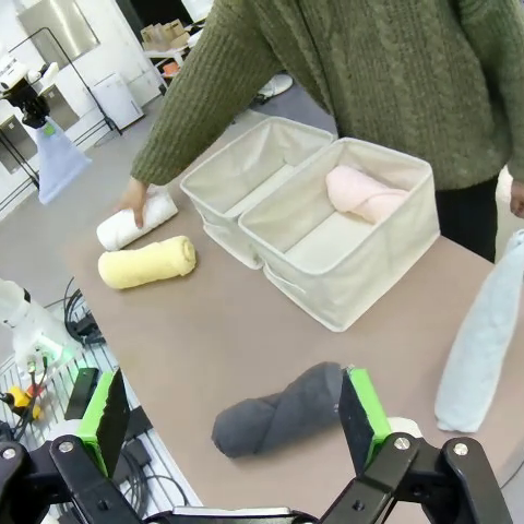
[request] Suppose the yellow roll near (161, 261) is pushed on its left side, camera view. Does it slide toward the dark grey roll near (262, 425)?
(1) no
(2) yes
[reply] (2)
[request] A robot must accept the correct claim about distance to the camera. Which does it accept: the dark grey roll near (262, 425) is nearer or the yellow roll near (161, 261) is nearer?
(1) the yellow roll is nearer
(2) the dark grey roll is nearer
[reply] (2)
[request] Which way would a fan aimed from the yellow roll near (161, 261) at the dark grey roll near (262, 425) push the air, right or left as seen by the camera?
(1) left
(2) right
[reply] (2)
